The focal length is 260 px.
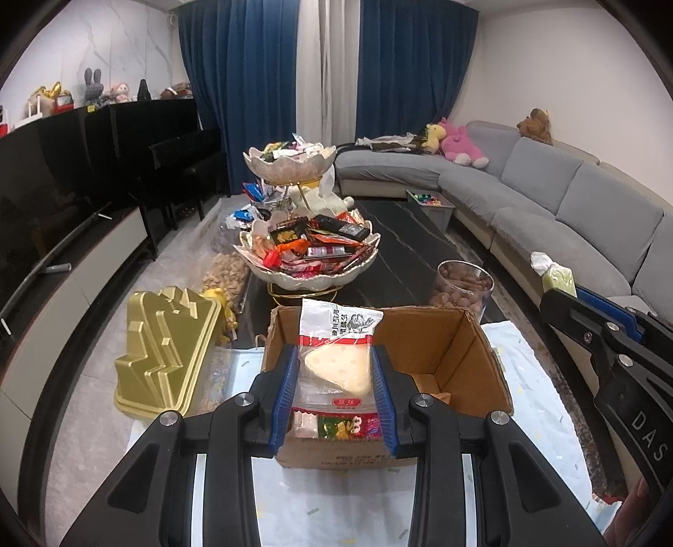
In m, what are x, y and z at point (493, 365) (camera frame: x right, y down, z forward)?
(0.168, 0.083, 0.226)

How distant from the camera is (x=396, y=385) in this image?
0.089 m

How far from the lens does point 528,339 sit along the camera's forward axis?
91.4 cm

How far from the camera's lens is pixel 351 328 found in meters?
0.128

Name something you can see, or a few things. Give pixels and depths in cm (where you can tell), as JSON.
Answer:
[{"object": "light speckled cloth", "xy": [337, 505], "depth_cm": 22.9}, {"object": "open brown cardboard box", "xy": [471, 358], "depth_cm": 27.2}, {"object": "clear tub", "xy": [462, 288]}, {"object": "pale cheese-shaped wedge", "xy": [337, 358], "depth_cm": 11.8}]

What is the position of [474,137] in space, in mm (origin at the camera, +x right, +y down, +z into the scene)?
(1382, -1454, 1958)

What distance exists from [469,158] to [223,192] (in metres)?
2.358

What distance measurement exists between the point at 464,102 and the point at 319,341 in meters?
3.134

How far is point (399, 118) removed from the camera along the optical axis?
215.5 centimetres

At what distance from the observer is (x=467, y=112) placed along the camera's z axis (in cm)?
209.7

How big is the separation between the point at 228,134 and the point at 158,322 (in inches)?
96.92

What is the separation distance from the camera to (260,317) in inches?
19.47

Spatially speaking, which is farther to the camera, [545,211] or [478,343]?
[545,211]

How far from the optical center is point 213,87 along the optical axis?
173.6 centimetres

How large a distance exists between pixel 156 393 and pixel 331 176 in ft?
2.192

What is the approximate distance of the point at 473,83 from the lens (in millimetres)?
1849

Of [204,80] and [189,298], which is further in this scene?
[204,80]

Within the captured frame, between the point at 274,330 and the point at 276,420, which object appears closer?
the point at 276,420
